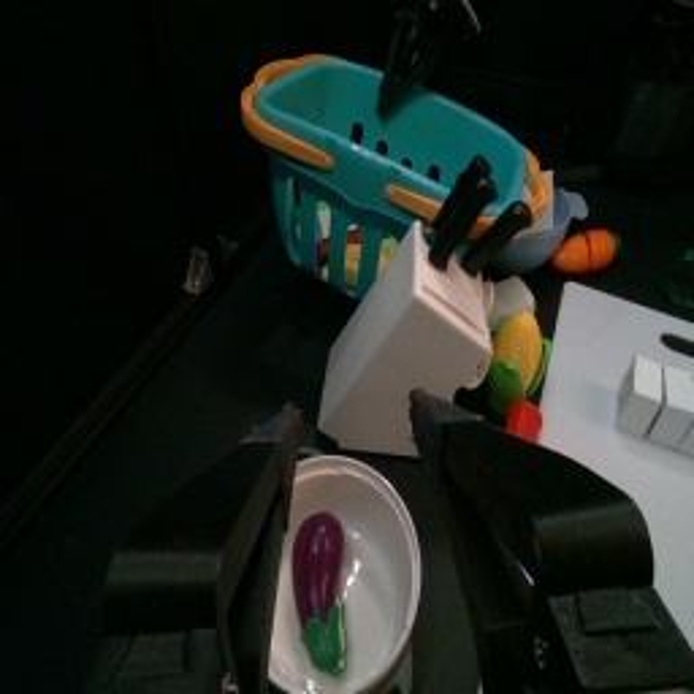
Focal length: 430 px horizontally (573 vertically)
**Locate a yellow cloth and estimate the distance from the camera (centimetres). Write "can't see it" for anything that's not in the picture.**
can't see it

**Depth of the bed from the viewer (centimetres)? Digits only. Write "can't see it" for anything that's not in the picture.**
can't see it

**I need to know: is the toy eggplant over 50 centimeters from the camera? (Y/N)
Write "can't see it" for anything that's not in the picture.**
N.

